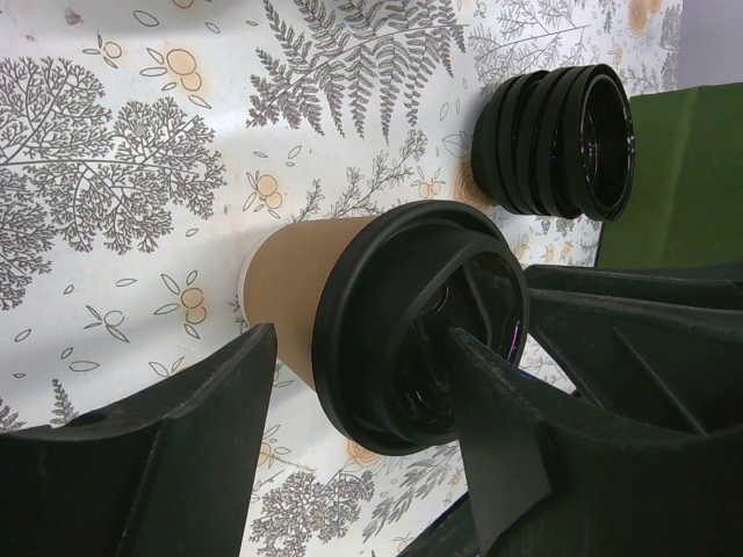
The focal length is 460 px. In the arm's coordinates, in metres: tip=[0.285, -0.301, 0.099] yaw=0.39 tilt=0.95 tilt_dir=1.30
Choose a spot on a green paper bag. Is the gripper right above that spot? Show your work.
Green paper bag: at (682, 219)
Spot straight below the gripper: (358, 337)
Offset right in the picture ≈ 0.370 m
Offset up in the picture ≈ 0.030 m
Picture right, in the arm's axes = (cos(yaw), sin(yaw)) = (cos(0.39), sin(0.39)) = (0.925, 0.380)
Picture up, in the arm's axes = (-sin(yaw), cos(yaw)) = (-0.380, 0.925)
Move = offset right × picture right + offset up × picture up = 0.370 × (0.925, 0.380) + 0.030 × (-0.380, 0.925) = (0.331, 0.168) m
New position = tip + move = (0.285, -0.301) + (0.331, 0.168) = (0.616, -0.133) m
Length of the move = √(0.331² + 0.168²) = 0.371 m
Lined up (within 0.02 m)? 0.371 ≥ 0.02, so no
